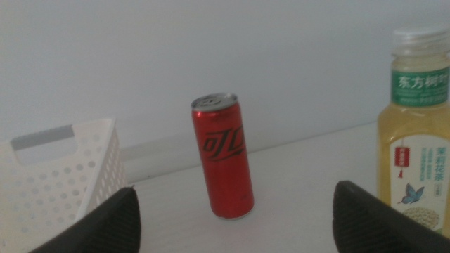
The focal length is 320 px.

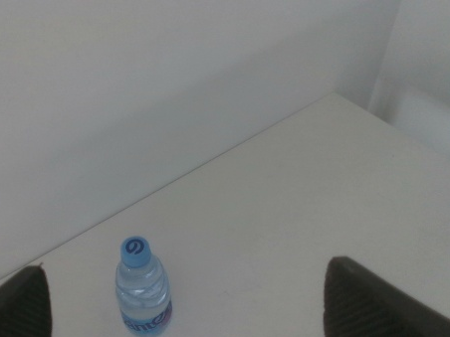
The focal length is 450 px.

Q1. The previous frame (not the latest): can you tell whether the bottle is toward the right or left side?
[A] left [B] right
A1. B

